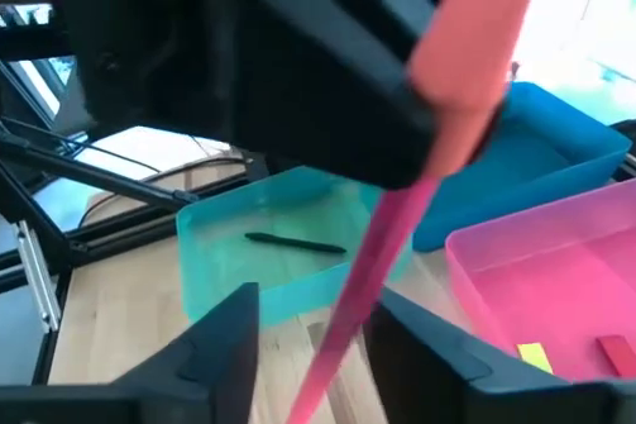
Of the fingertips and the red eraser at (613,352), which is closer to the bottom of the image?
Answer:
the red eraser at (613,352)
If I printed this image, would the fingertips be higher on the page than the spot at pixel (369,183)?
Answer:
no
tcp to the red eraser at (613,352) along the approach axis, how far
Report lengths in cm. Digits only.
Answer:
19.8
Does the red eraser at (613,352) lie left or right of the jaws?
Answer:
right
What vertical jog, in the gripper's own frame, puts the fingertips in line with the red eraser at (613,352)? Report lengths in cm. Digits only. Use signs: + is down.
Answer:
16.9
